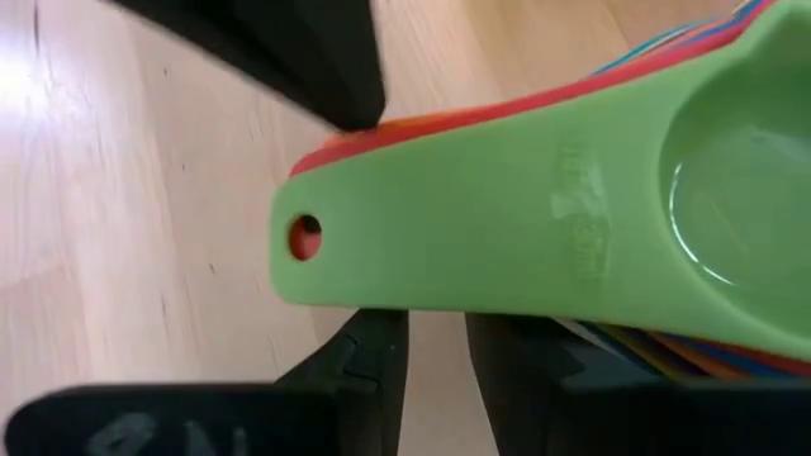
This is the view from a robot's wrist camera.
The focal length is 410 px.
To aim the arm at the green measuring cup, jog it two centimetres to the right and four centimetres up.
